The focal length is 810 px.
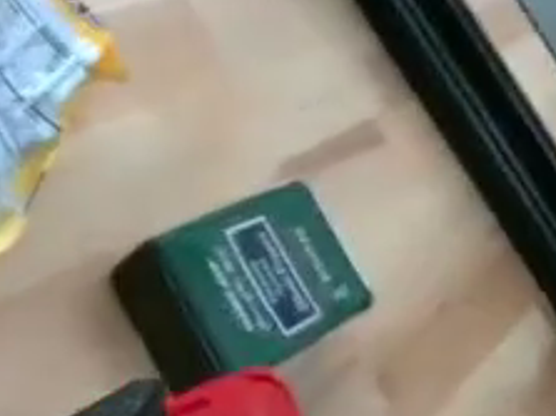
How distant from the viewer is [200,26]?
0.373 m

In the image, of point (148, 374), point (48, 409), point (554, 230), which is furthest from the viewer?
point (554, 230)

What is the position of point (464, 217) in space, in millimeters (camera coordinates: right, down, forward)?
(101, 6, 431)

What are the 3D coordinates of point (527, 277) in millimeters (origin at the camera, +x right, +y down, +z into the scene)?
(140, 39, 442)

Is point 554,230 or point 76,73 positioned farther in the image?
point 554,230

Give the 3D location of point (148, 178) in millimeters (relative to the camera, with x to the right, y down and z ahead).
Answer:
(-49, -11, 316)

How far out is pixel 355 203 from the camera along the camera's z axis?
383mm

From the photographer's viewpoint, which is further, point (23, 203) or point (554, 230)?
point (554, 230)

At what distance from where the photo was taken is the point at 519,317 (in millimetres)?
421

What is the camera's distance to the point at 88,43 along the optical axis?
0.915 feet

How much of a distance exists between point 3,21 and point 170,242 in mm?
85

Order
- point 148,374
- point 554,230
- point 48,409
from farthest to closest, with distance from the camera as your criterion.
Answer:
point 554,230, point 148,374, point 48,409

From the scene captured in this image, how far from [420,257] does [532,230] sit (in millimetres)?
86

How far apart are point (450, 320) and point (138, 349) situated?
0.555 feet

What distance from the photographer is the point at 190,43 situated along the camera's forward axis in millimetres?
365

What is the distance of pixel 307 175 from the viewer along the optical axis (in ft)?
1.218

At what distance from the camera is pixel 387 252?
38.2cm

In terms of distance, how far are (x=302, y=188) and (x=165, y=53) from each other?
8.8 centimetres

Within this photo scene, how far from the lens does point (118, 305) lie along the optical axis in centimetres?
28.3

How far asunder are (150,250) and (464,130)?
0.238 metres

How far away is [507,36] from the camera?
54.1 centimetres

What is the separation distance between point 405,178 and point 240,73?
102 mm

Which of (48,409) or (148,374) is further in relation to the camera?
(148,374)
